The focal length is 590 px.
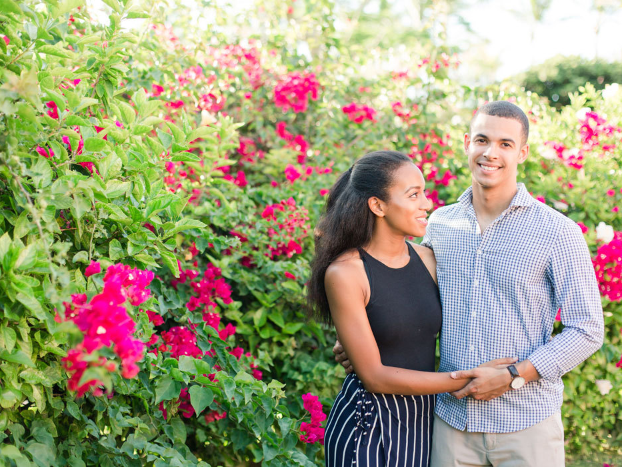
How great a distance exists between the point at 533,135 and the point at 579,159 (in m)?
0.68

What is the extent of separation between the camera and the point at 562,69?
41.2ft

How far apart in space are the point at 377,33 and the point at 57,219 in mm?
22306

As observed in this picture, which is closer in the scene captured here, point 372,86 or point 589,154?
point 589,154

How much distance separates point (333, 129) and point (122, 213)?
10.2 ft

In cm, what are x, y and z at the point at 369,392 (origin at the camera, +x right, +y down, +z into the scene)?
(21, 58, 215)

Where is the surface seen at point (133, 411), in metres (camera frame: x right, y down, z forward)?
(-0.68, 0.69, 2.29)

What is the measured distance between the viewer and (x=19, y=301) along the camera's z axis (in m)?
1.40

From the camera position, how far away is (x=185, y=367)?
1.99 m

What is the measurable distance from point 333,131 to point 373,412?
110 inches

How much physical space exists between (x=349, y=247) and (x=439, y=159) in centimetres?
250

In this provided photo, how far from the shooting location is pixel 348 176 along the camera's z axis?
7.89 ft

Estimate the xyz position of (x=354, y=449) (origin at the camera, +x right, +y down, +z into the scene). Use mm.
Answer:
(154, 765, 2089)

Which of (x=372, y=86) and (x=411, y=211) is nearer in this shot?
(x=411, y=211)

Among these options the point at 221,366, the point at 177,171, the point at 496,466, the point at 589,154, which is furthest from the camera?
the point at 589,154

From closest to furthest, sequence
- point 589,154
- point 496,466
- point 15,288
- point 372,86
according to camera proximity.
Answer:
point 15,288 < point 496,466 < point 589,154 < point 372,86

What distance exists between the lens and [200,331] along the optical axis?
2.63 m

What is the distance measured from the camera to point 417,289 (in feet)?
7.45

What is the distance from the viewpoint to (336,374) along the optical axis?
310cm

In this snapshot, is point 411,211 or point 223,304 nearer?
point 411,211

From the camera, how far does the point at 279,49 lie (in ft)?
16.9

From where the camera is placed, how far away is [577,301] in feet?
6.67

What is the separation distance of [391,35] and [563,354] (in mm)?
20997
